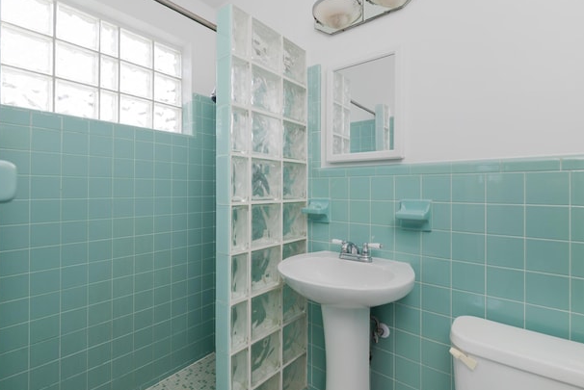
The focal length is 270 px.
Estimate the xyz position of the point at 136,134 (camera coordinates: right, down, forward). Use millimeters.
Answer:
(-885, -346, 1576)

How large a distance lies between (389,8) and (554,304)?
1.35m

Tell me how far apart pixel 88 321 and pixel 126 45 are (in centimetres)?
157

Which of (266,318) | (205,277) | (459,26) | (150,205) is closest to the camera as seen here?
(459,26)

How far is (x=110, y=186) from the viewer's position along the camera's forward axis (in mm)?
1484

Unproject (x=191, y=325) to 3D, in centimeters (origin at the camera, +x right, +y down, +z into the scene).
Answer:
(-68, 88, 187)

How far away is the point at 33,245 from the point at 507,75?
2.08 metres

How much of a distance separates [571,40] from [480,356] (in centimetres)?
107

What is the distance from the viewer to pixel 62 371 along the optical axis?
4.37ft

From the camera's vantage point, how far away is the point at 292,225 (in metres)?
1.51

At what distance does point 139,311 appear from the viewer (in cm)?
161

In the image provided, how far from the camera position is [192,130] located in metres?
1.87

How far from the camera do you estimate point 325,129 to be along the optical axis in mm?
1501

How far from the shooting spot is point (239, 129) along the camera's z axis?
120 centimetres

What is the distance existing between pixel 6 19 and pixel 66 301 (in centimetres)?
136

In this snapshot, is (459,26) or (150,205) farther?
(150,205)

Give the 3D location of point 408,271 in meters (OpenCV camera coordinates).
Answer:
(0.47, 0.31, 1.10)

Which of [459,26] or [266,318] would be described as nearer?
[459,26]

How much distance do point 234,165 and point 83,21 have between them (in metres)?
1.27

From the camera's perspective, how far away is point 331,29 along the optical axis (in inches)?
56.6

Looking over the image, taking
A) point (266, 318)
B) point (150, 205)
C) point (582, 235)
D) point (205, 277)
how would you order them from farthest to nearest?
1. point (205, 277)
2. point (150, 205)
3. point (266, 318)
4. point (582, 235)

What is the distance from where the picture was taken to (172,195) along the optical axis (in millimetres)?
1765

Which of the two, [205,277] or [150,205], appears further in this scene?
[205,277]
